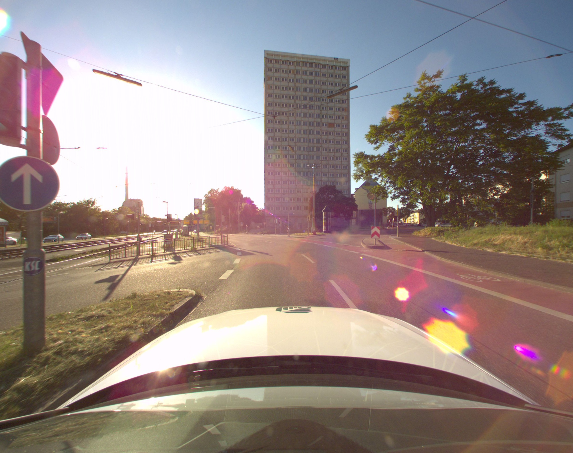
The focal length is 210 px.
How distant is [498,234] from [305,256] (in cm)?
1002

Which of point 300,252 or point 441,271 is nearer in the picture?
point 441,271

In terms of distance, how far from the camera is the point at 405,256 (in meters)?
9.66

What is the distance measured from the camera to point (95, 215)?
76505 mm

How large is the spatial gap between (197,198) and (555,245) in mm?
28807

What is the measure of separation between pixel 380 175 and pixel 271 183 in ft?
141

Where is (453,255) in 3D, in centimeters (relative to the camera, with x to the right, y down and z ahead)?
(676, 124, 888)

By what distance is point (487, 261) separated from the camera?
287 inches

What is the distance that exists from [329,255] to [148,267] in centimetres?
830

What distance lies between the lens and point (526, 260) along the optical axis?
7286 millimetres

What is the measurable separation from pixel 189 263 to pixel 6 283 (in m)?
5.57

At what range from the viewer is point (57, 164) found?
265 cm

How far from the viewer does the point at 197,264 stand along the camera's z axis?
31.3 feet

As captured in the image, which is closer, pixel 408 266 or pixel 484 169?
pixel 408 266

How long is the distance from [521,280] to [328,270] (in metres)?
4.92

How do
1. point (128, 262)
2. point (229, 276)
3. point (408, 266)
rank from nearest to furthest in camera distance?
1. point (229, 276)
2. point (408, 266)
3. point (128, 262)

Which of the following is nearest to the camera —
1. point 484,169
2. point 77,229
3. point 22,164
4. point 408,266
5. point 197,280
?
point 22,164

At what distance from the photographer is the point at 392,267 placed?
7474 mm

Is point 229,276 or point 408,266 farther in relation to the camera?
point 408,266

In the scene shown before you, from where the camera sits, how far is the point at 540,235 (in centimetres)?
916

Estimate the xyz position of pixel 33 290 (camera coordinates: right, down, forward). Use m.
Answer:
(-7.24, 1.80, 6.04)

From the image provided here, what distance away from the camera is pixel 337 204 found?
5110 centimetres

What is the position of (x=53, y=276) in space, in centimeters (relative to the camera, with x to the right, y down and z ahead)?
(-893, 191, 807)
